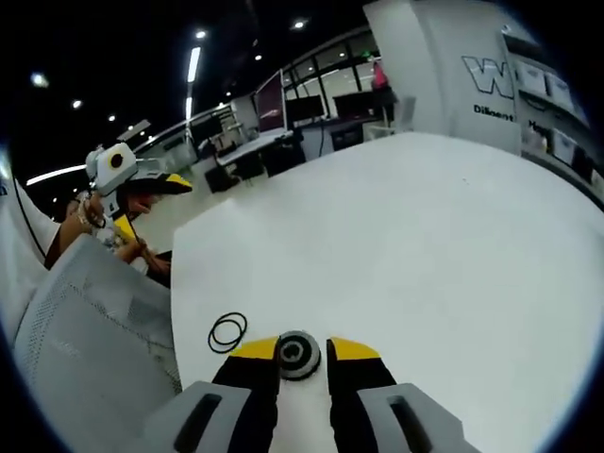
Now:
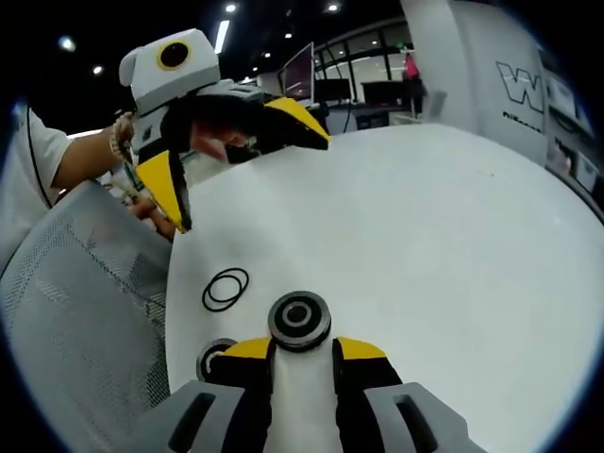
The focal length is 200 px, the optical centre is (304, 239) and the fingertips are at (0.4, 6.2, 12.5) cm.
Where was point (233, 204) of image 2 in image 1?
[221, 244]
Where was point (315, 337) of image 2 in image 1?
[308, 369]
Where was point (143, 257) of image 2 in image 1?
[144, 303]
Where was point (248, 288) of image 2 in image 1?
[247, 330]
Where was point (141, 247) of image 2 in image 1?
[140, 295]
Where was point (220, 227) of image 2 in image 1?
[212, 266]
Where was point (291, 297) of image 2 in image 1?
[285, 337]
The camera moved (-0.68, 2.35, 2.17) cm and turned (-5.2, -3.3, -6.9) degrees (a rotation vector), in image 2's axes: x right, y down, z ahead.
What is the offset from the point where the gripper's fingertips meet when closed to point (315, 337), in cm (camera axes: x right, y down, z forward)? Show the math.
Same point in image 1: (308, 369)
Lens distortion: too large to triangulate
Depth ≈ 11.1 cm
Right of the camera ≈ 0.6 cm
Down from the camera ≈ 6.0 cm
From the fingertips = (right, down, depth) - fingertips = (0.6, 6.0, 11.1) - (0.4, 6.2, 12.5) = (0.2, -0.2, -1.4) cm
Is that point where the fingertips would close? yes
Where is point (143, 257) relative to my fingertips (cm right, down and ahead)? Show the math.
Same point in image 1: (144, 303)
Lens distortion: too large to triangulate
Depth ≈ 21.3 cm
Right of the camera ≈ -22.5 cm
Down from the camera ≈ 2.5 cm
From the fingertips = (right, down, depth) - fingertips = (-22.5, 2.5, 21.3) - (0.4, 6.2, 12.5) = (-22.9, -3.7, 8.8) cm
Is that point where the fingertips would close? no
